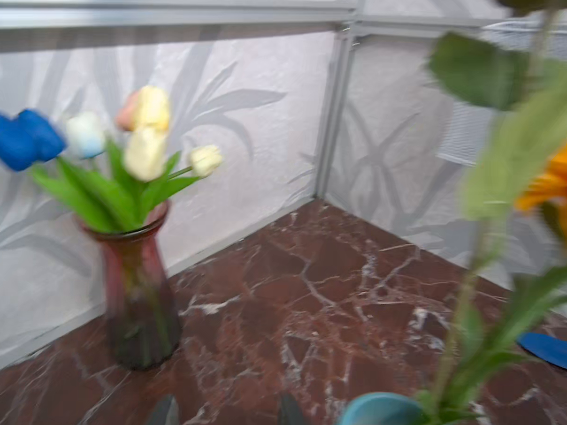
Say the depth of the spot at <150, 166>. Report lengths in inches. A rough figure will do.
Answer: ~9 inches
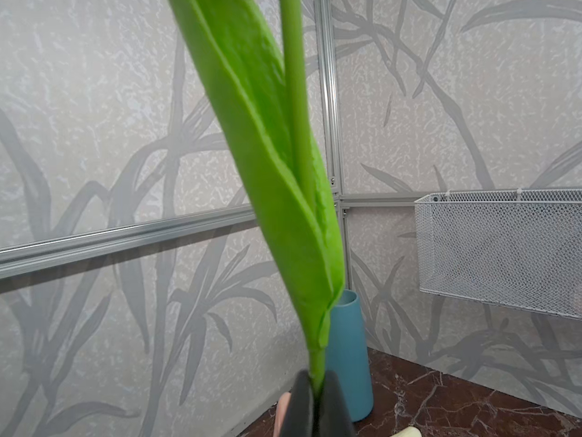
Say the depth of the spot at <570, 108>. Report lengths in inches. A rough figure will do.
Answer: ~19 inches
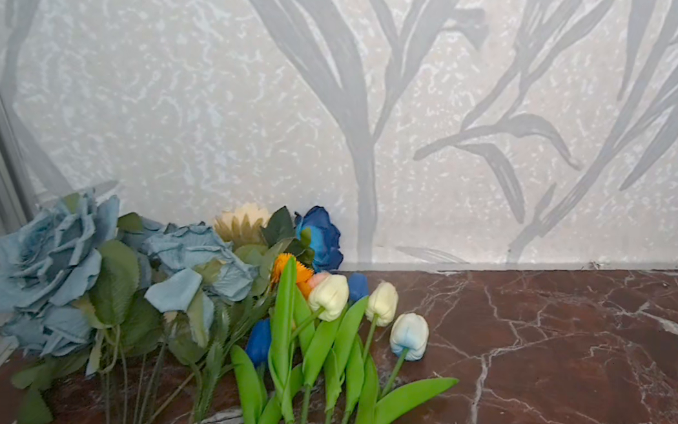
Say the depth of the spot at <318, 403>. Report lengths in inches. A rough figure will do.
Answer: ~15 inches
